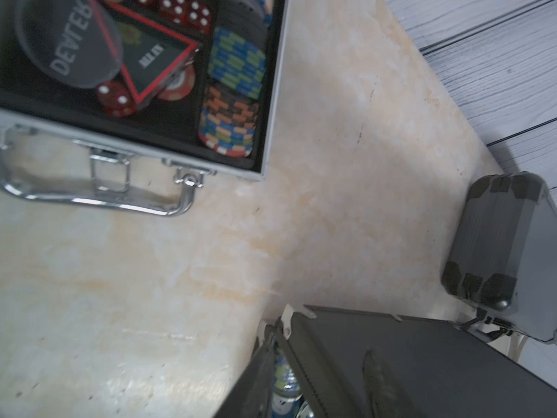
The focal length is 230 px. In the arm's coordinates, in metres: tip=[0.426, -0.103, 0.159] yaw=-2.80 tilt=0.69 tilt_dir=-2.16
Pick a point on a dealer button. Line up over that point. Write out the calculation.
Dealer button: at (68, 47)
Spot straight below the gripper: (224, 263)
Gap right in the picture ≈ -0.089 m
Gap up in the picture ≈ 0.141 m
Picture right, in the arm's axes = (cos(yaw), sin(yaw)) = (cos(-2.80), sin(-2.80)) = (-0.942, -0.335)
Picture up, in the arm's axes = (-sin(yaw), cos(yaw)) = (0.335, -0.942)
Move = gap right × picture right + gap up × picture up = -0.089 × (-0.942, -0.335) + 0.141 × (0.335, -0.942) = (0.131, -0.103) m
Goal = tip + move = (0.426, -0.103) + (0.131, -0.103) = (0.557, -0.206) m
Length of the move = √(0.131² + (-0.103)²) = 0.167 m
Lined up already (within 0.02 m)? 0.167 ≥ 0.02, so no
